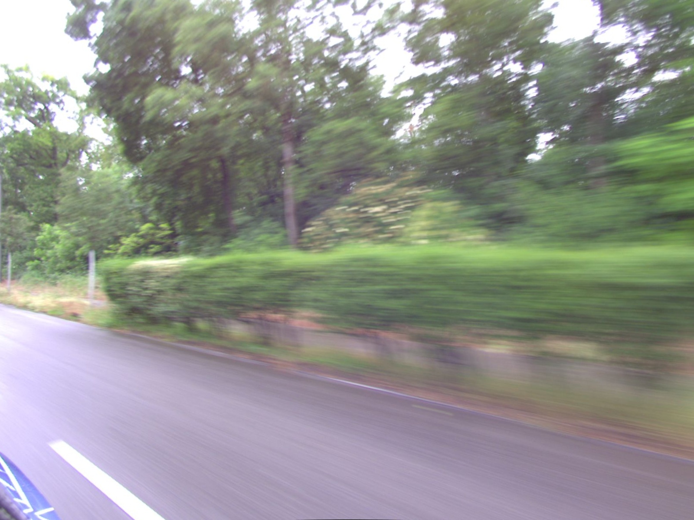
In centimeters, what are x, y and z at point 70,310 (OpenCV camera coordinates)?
(-944, 167, 1489)

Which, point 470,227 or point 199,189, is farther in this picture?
point 199,189

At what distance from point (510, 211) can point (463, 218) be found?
66.1 inches

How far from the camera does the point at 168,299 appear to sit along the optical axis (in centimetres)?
929

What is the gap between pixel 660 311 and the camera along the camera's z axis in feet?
12.0

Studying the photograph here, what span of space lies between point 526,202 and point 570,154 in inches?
80.6

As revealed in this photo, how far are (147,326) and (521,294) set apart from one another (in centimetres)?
964

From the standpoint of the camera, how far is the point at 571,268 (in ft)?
13.4

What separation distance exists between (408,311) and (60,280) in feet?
104

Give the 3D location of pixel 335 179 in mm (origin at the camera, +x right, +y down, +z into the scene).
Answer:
(-370, -2588, 14296)

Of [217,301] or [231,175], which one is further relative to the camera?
[231,175]

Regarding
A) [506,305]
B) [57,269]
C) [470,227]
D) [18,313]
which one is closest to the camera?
[506,305]

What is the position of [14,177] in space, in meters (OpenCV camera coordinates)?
(-39.87, -9.66, 52.35)

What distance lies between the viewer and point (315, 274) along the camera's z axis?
6301 millimetres

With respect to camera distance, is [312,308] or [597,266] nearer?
[597,266]

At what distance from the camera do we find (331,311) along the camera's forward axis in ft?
20.0

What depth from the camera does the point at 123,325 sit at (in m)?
11.4

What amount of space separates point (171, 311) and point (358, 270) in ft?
17.1

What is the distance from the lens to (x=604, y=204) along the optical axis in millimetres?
10902

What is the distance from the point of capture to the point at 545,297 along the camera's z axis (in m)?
4.24

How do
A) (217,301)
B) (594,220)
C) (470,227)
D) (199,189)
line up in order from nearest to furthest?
(217,301)
(594,220)
(470,227)
(199,189)

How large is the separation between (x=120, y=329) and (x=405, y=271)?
29.8 ft

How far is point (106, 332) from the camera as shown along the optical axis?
11.5 metres
